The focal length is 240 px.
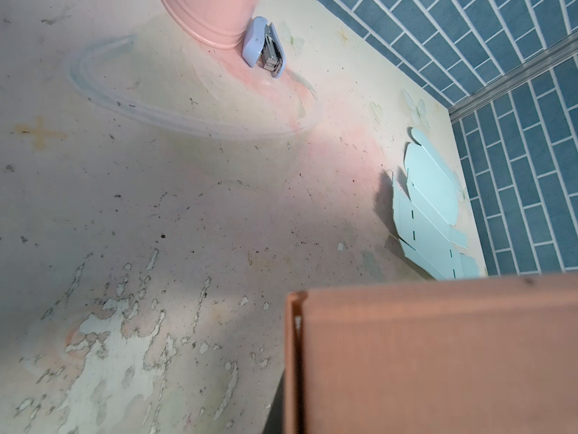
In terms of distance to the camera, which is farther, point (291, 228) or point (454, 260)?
point (454, 260)

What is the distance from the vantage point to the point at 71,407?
0.483 ft

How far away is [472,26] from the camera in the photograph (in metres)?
0.536

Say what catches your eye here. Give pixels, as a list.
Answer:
- orange panel (470, 357)

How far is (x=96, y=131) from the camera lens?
0.659 feet

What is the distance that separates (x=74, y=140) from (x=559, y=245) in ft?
2.922

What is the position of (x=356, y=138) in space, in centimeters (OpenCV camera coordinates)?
(11.1, -11.7, 40.3)

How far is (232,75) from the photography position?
29.2 cm

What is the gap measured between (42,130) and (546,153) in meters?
0.919

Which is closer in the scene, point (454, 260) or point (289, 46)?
point (289, 46)

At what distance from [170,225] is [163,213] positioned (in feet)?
0.035

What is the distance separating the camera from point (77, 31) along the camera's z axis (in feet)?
0.705

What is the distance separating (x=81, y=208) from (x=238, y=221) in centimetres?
11.6

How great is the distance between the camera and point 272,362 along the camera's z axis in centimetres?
22.2

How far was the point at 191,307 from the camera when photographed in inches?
7.85

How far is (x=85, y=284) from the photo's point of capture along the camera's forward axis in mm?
169

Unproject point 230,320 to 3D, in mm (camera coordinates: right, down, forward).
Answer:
(-51, 86, 213)

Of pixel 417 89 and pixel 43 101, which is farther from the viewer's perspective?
pixel 417 89
